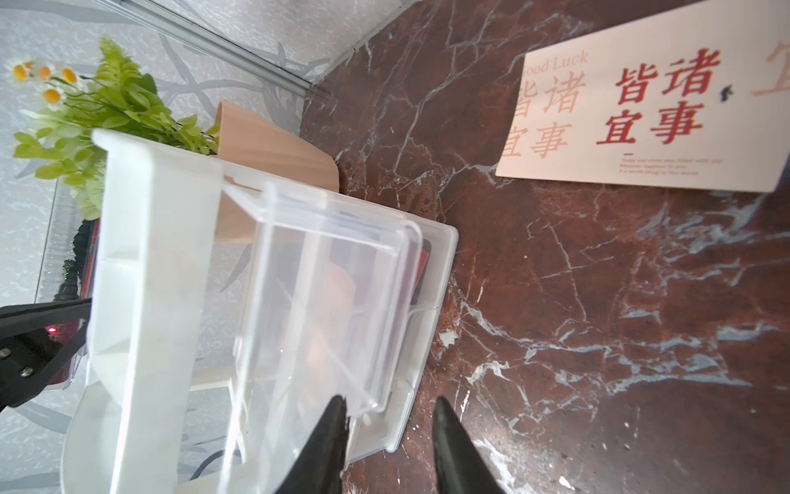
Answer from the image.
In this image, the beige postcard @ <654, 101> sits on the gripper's right.
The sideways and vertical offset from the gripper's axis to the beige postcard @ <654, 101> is 0.16 m right and 0.09 m up.
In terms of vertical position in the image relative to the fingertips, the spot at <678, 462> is further down.
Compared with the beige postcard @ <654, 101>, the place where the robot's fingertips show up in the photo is lower.
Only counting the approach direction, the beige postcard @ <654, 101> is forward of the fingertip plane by 0.12 m.
